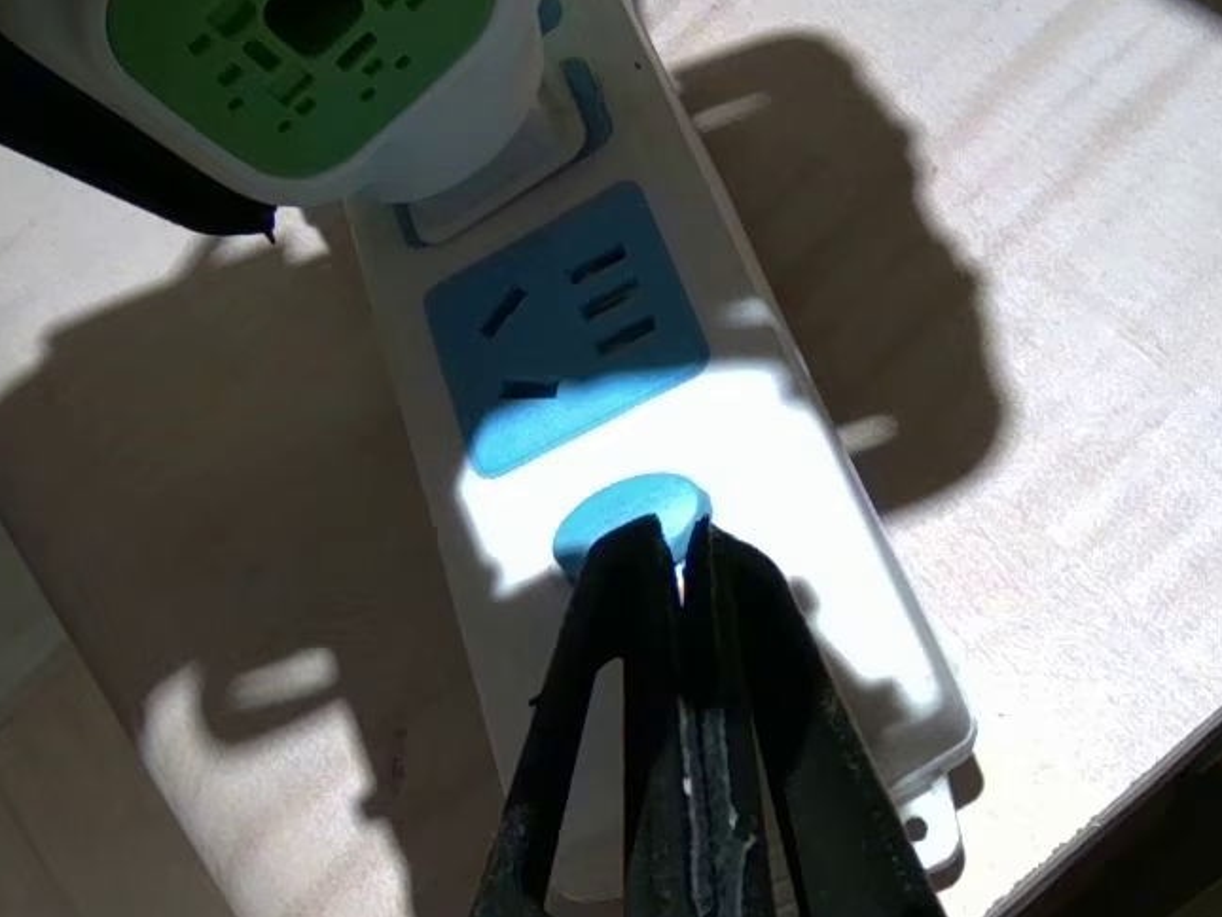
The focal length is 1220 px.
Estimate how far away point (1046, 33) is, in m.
0.185
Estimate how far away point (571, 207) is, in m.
0.166
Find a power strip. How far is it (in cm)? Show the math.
Pixel: (597, 368)
Edge pixels: (443, 551), (807, 377)
Apparent span = √((807 − 443)² + (551 − 377)²) = 403 px
Real span ≈ 5.1 cm
Depth = focal length × real span ÷ apparent span = 1220 × 5.1 ÷ 403 = 15.4 cm
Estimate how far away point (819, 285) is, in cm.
19.1
